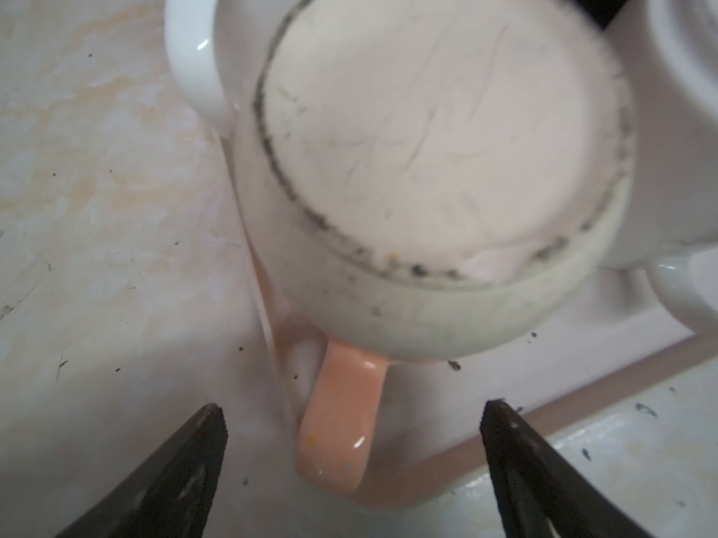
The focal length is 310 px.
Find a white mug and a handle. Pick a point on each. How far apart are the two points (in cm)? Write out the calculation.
White mug: at (698, 38), depth ≈ 7.8 cm
Handle: at (337, 427), depth ≈ 8.1 cm
Gap in the image plane ≈ 13.0 cm
Depth gap = 8.1 - 7.8 = 0.3 cm
Straight-line distance = sqrt(gap in the image plane^2 + depth gap^2) = sqrt(13.0^2 + 0.3^2) = 13.0 cm
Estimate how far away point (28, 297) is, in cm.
14.8
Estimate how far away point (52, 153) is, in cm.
17.1
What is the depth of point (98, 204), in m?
0.16
